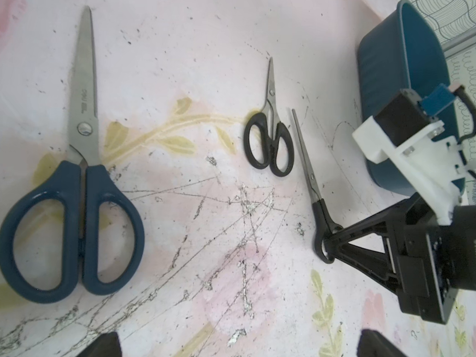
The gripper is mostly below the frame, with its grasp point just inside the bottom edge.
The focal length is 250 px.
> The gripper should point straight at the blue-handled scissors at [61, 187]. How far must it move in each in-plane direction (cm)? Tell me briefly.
Go 9.5cm left and 3.3cm up.
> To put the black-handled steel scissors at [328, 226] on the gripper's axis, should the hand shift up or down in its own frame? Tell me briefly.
Move down.
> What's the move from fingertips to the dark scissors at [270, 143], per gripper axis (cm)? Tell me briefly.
Estimate: 3.0cm right, 2.7cm up and 17.5cm forward.
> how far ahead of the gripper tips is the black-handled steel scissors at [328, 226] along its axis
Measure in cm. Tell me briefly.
It's 15.9cm.
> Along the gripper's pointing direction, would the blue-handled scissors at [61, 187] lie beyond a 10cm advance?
No.
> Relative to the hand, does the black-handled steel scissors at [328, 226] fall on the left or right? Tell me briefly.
My answer: right.
